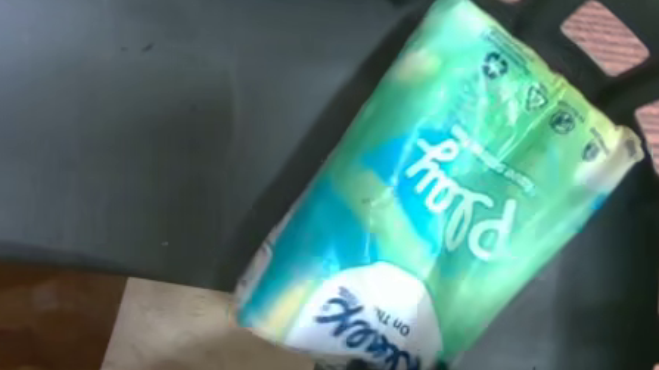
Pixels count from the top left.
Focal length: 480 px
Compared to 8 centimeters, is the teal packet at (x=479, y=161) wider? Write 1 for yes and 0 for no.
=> 0
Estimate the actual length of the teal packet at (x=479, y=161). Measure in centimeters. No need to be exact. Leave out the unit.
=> 7
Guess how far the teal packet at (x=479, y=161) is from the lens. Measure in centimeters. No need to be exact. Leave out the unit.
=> 8
